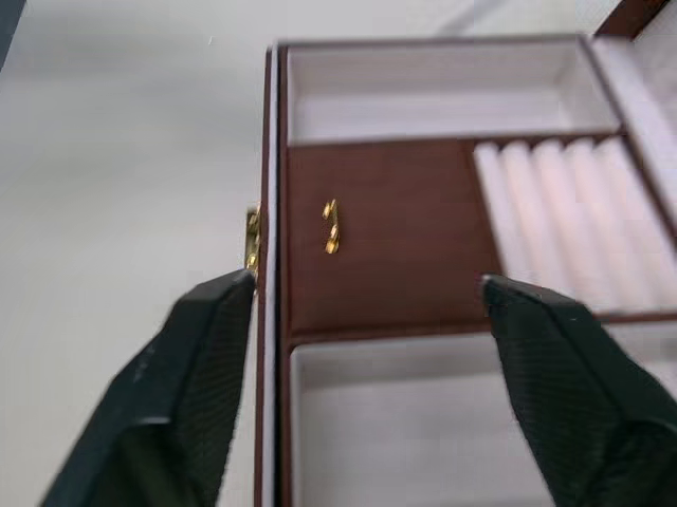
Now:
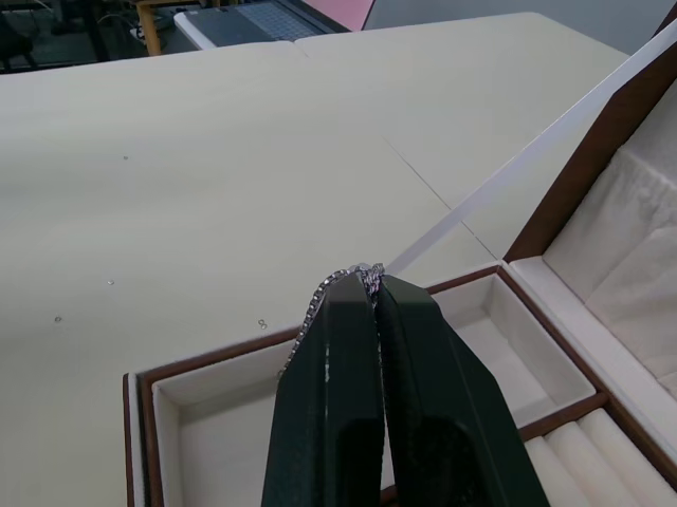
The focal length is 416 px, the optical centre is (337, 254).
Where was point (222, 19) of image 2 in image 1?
out of view
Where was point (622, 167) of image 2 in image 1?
out of view
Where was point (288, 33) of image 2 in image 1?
out of view
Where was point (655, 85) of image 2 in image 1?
out of view
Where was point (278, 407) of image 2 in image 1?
on the gripper
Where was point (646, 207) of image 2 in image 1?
out of view
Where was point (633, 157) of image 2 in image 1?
out of view
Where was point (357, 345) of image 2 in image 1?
on the gripper
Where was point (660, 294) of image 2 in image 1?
out of view
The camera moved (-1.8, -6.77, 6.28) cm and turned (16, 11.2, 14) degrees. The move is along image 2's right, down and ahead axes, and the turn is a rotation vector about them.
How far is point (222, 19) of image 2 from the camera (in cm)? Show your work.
Same point in image 1: out of view, so can't triangulate
Depth by eye ≈ 99.8 cm
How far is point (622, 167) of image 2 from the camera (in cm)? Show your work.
Same point in image 1: out of view, so can't triangulate
Depth by eye ≈ 16.5 cm
